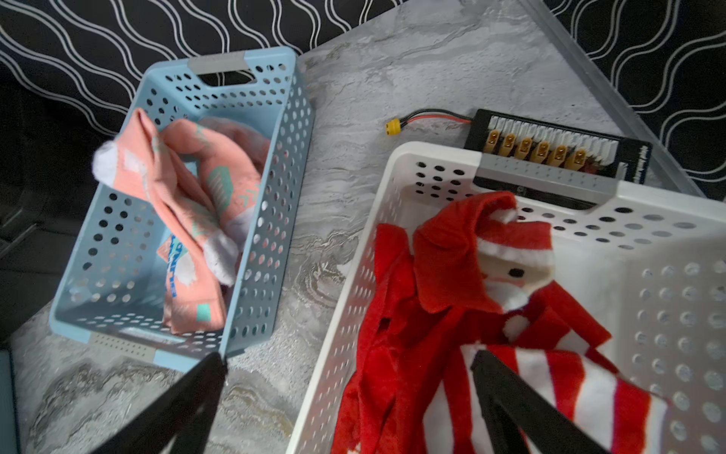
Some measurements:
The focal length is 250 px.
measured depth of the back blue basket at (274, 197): 256 mm
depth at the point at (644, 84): 274 mm
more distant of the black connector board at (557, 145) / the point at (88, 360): The point at (88, 360)
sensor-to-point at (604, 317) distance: 206 mm
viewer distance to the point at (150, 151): 220 mm
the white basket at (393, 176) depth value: 208 mm
